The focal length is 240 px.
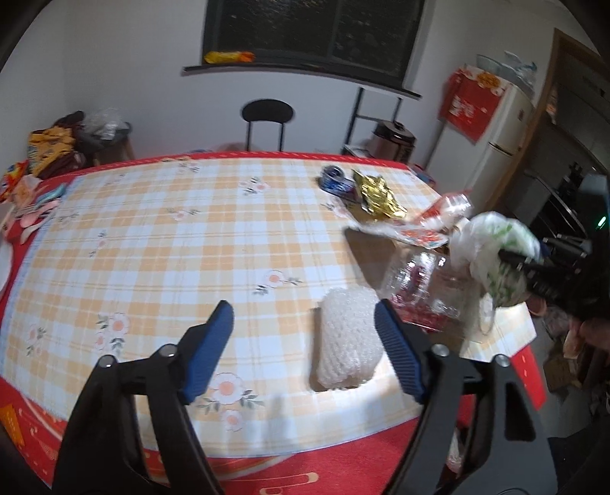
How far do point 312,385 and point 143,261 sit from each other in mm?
300

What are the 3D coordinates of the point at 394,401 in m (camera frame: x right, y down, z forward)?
(0.109, 0.193, 0.225)

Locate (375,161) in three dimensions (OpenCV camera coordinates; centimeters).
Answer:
(21.5, -25.4, 67.0)

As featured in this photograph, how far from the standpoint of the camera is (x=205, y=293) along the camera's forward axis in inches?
11.50

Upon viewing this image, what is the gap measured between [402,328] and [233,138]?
4.603ft

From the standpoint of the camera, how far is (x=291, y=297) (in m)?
0.312

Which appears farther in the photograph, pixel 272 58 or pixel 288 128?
pixel 288 128

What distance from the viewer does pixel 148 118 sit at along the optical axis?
922 millimetres

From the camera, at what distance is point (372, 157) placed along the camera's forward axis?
141.7 cm

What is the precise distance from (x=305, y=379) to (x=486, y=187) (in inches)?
76.47

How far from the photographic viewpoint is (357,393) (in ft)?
0.758

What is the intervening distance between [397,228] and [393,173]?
35.0 centimetres

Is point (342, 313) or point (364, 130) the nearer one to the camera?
point (342, 313)

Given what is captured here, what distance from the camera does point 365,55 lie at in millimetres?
1175

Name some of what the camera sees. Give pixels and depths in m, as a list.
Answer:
- table (153, 236): 0.340 m

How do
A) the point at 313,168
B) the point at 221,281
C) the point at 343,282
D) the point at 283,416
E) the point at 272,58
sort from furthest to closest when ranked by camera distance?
the point at 272,58 > the point at 313,168 > the point at 343,282 > the point at 221,281 > the point at 283,416

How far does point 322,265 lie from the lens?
0.360m

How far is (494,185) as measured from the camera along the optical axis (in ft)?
4.696
